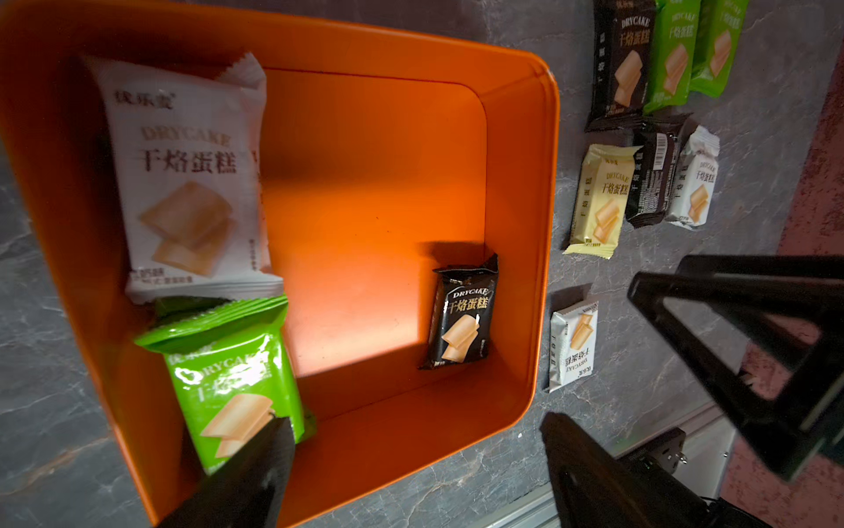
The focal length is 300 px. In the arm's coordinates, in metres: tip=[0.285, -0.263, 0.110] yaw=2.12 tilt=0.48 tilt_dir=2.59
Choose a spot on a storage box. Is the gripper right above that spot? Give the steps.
Storage box: pixel (409, 136)
Going straight down, the gripper lands at: (352, 311)
Offset right in the picture ≈ 0.037 m
Offset up in the picture ≈ 0.095 m
Picture right, in the arm's axes = (cos(yaw), sin(yaw)) = (cos(2.12), sin(2.12)) = (-0.522, 0.853)
Picture up, in the arm's axes = (-sin(yaw), cos(yaw)) = (-0.853, -0.522)
Move = offset right × picture right + offset up × picture up = 0.037 × (-0.522, 0.853) + 0.095 × (-0.853, -0.522) = (-0.100, -0.018) m
Goal = tip + move = (0.285, -0.263) + (-0.100, -0.018) = (0.185, -0.281) m
Distance to move = √((-0.100)² + (-0.018)²) = 0.102 m
Lined up (within 0.02 m)? 0.102 ≥ 0.02, so no
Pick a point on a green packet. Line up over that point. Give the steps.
Green packet: pixel (227, 360)
Going straight down, the gripper lands at: (352, 311)
Offset right in the picture ≈ -0.060 m
Offset up in the picture ≈ 0.003 m
Picture right, in the arm's axes = (cos(yaw), sin(yaw)) = (cos(2.12), sin(2.12)) = (-0.522, 0.853)
Picture up, in the arm's axes = (-sin(yaw), cos(yaw)) = (-0.853, -0.522)
Move = offset right × picture right + offset up × picture up = -0.060 × (-0.522, 0.853) + 0.003 × (-0.853, -0.522) = (0.029, -0.053) m
Goal = tip + move = (0.285, -0.263) + (0.029, -0.053) = (0.314, -0.316) m
Distance to move = √(0.029² + (-0.053)²) = 0.060 m
Lined up to begin with (within 0.02 m)? 0.060 ≥ 0.02, so no
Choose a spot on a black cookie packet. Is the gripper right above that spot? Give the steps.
Black cookie packet: pixel (657, 133)
Going straight down, the gripper lands at: (352, 311)
Offset right in the picture ≈ 0.247 m
Offset up in the picture ≈ 0.106 m
Picture right, in the arm's axes = (cos(yaw), sin(yaw)) = (cos(2.12), sin(2.12)) = (-0.522, 0.853)
Picture up, in the arm's axes = (-sin(yaw), cos(yaw)) = (-0.853, -0.522)
Move = offset right × picture right + offset up × picture up = 0.247 × (-0.522, 0.853) + 0.106 × (-0.853, -0.522) = (-0.219, 0.155) m
Goal = tip + move = (0.285, -0.263) + (-0.219, 0.155) = (0.066, -0.108) m
Distance to move = √((-0.219)² + 0.155²) = 0.268 m
Lined up (within 0.02 m)? 0.268 ≥ 0.02, so no
